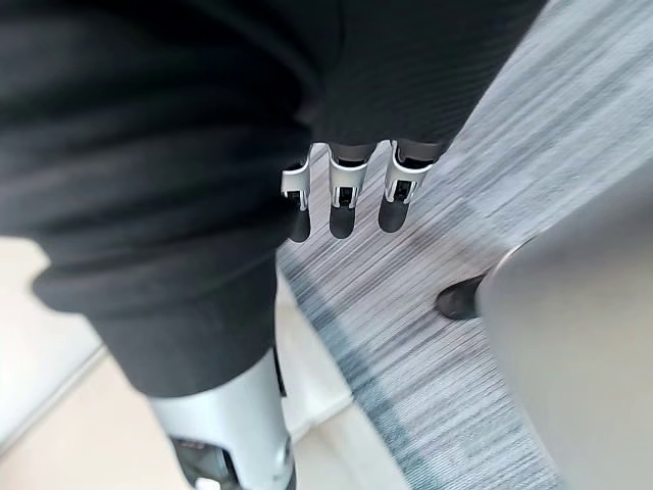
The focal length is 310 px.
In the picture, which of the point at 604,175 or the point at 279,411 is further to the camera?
the point at 604,175

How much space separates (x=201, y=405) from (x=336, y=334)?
55.8 cm

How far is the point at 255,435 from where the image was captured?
0.07 metres

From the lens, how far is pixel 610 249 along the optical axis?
147 millimetres

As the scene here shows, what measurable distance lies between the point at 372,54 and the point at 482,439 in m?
0.60

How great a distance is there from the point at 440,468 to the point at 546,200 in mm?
470

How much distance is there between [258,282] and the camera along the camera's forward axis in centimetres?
6.3

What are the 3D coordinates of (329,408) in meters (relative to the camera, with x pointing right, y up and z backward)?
(0.015, -0.217, -0.442)

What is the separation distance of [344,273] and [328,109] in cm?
54.8

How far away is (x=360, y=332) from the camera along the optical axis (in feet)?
1.92

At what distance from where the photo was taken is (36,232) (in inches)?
1.76

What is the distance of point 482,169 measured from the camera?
52.9 cm

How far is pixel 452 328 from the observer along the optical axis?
1.721ft

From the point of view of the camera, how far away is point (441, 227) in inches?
21.47

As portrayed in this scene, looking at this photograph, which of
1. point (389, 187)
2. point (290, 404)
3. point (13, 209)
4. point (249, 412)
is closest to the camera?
point (13, 209)

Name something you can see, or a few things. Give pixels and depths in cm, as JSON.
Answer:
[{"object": "grey striped carpet", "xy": [481, 163], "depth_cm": 53.1}]

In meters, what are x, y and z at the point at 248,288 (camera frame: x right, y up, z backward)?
(-0.014, -0.006, -0.061)

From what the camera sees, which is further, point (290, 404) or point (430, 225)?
point (430, 225)
